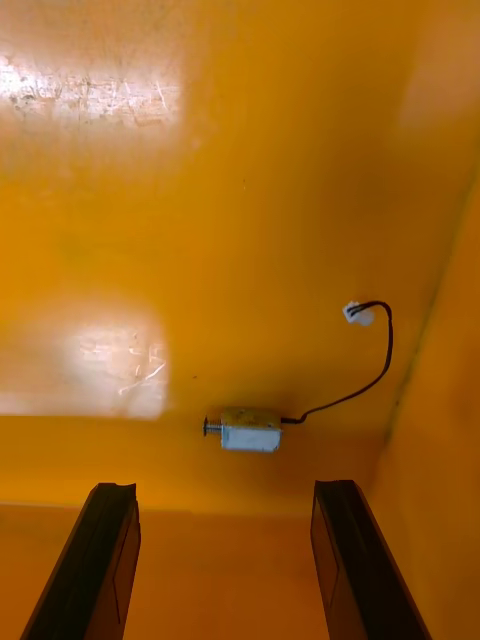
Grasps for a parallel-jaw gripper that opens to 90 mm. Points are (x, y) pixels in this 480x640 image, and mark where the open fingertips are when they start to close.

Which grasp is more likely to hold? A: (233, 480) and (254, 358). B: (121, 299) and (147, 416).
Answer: A

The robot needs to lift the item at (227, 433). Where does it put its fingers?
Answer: [[241, 458], [245, 388]]

